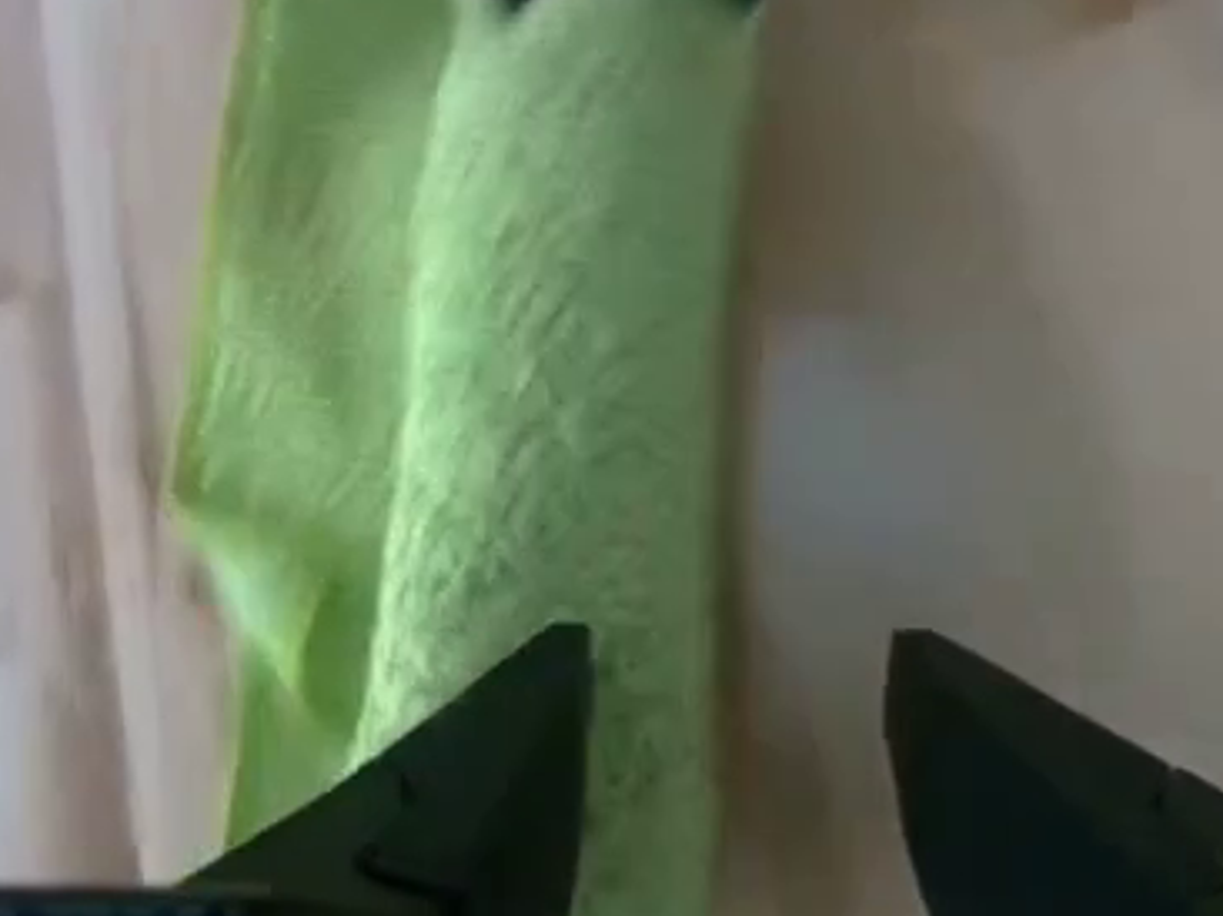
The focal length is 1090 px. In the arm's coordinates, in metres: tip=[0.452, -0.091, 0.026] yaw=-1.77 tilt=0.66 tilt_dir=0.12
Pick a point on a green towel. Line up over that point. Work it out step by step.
Green towel: pixel (446, 473)
Spot straight below the gripper: (797, 706)
Offset right in the picture ≈ -0.036 m
Offset up in the picture ≈ 0.024 m
Picture right, in the arm's axes = (cos(yaw), sin(yaw)) = (cos(-1.77), sin(-1.77)) = (-0.198, -0.980)
Picture up, in the arm's axes = (-sin(yaw), cos(yaw)) = (0.980, -0.198)
Move = offset right × picture right + offset up × picture up = -0.036 × (-0.198, -0.980) + 0.024 × (0.980, -0.198) = (0.031, 0.031) m
New position = tip + move = (0.452, -0.091) + (0.031, 0.031) = (0.483, -0.060) m
Length of the move = √(0.031² + 0.031²) = 0.044 m
Already lined up (within 0.02 m)? 0.044 ≥ 0.02, so no
